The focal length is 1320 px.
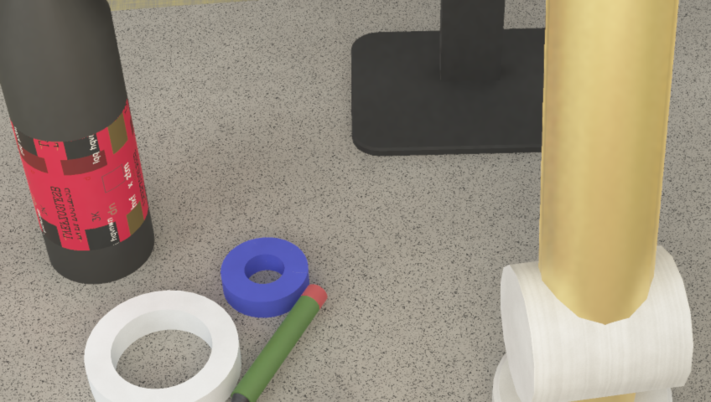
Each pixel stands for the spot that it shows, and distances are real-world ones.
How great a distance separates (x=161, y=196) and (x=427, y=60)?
0.943 feet

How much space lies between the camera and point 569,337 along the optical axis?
0.835 meters

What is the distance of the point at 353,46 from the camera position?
1.260 meters

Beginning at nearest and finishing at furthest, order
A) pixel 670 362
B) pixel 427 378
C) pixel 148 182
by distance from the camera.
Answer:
pixel 670 362
pixel 427 378
pixel 148 182

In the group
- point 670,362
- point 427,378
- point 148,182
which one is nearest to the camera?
point 670,362

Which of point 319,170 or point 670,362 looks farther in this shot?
point 319,170

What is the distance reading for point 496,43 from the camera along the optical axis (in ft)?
3.895

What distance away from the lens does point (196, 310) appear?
101.0 cm

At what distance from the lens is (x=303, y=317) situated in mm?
1013

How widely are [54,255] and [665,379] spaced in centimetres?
49.2

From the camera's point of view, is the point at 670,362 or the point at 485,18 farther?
the point at 485,18

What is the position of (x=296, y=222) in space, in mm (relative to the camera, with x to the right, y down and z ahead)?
(-50, 18, 1108)

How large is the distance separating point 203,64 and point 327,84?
0.406 feet

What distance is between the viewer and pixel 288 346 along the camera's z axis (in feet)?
3.267

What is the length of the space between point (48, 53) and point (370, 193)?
33.4 cm

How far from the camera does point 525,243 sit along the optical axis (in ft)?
3.556

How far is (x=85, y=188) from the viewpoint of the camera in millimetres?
990

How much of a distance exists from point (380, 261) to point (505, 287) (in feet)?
0.631

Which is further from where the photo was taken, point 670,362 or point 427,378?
point 427,378

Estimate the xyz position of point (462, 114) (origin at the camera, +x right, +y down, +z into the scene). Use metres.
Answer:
(0.096, -0.078, 1.185)

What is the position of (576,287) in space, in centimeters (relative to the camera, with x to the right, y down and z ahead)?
(13.8, 5.4, 82.6)

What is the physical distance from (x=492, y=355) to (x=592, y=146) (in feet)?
0.922

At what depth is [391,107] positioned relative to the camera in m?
1.194
